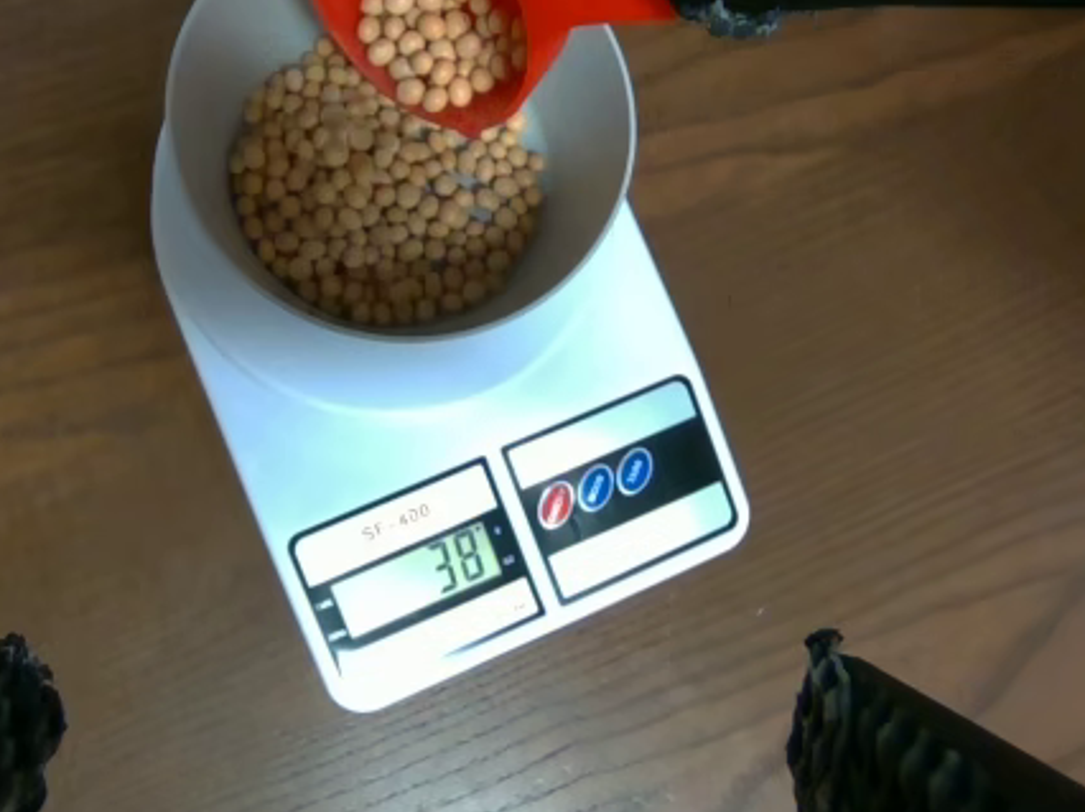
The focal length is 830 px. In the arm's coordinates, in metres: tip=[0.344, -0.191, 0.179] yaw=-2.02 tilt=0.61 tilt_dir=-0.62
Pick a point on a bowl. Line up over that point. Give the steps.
Bowl: pixel (253, 29)
Where the gripper would land: (365, 593)
Offset right in the image ~ -0.035 m
Offset up in the image ~ 0.154 m
Image right, in the arm's axes = (cos(yaw), sin(yaw)) = (cos(-2.02), sin(-2.02)) = (-0.434, -0.901)
Image up, in the arm's axes = (-sin(yaw), cos(yaw)) = (0.901, -0.434)
Move = offset right * image right + offset up * image up = -0.035 * (-0.434, -0.901) + 0.154 * (0.901, -0.434) = (0.154, -0.035) m
Target = tip + move = (0.344, -0.191) + (0.154, -0.035) = (0.498, -0.226) m
Length of the move = sqrt(0.154**2 + (-0.035)**2) = 0.158 m
Lined up to begin with (within 0.02 m)? 0.158 >= 0.02, so no
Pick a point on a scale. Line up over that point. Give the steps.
Scale: pixel (490, 469)
Where the gripper would land: (365, 593)
Offset right in the image ~ 0.039 m
Offset up in the image ~ 0.039 m
Image right, in the arm's axes = (cos(yaw), sin(yaw)) = (cos(-2.02), sin(-2.02)) = (-0.434, -0.901)
Image up, in the arm's axes = (-sin(yaw), cos(yaw)) = (0.901, -0.434)
Move = offset right * image right + offset up * image up = 0.039 * (-0.434, -0.901) + 0.039 * (0.901, -0.434) = (0.018, -0.052) m
Target = tip + move = (0.344, -0.191) + (0.018, -0.052) = (0.362, -0.243) m
Length of the move = sqrt(0.018**2 + (-0.052)**2) = 0.055 m
Lined up to begin with (within 0.02 m)? 0.055 >= 0.02, so no
